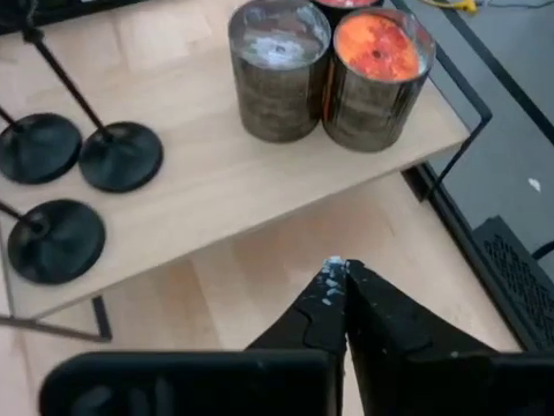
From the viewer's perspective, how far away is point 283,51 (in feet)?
0.873

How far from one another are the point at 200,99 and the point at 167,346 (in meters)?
0.256

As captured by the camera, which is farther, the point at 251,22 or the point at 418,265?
the point at 418,265

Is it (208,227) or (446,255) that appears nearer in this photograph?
(208,227)

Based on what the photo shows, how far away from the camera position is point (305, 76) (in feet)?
0.889

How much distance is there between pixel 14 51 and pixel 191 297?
465mm

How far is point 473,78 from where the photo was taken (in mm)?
1658

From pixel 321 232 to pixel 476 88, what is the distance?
5.119 ft

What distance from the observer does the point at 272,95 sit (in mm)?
283

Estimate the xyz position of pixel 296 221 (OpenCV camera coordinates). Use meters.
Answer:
(0.024, 0.016, 0.464)

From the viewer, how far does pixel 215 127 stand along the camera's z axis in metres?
0.346

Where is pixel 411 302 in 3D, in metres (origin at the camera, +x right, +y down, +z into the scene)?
(0.027, 0.019, 0.074)

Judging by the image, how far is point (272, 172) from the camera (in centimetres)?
32.6

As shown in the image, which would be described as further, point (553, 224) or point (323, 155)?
point (553, 224)

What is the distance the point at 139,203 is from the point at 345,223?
0.246 m

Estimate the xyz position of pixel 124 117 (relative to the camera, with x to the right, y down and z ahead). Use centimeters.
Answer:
(-13.8, -8.2, 35.1)

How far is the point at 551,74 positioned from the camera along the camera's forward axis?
1662 millimetres

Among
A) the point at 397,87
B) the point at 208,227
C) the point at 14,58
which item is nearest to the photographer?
the point at 397,87

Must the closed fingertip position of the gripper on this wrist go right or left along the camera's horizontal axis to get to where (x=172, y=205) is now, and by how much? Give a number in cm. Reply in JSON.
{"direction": "left", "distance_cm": 10.4}

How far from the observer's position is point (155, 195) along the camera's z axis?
1.044 feet

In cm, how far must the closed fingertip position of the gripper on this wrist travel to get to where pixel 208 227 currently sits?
21.2

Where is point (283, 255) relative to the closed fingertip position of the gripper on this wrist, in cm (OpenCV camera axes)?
(-1.0, 3.7, 33.7)

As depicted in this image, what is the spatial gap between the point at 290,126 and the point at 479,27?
1975 mm

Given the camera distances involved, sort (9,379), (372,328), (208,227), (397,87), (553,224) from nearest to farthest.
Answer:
(372,328) < (397,87) < (208,227) < (9,379) < (553,224)

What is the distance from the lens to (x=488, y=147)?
4.912 ft

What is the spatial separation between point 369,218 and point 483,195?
3.826ft

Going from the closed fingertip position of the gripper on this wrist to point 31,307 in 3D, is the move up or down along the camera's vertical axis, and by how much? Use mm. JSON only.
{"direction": "down", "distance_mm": 53}
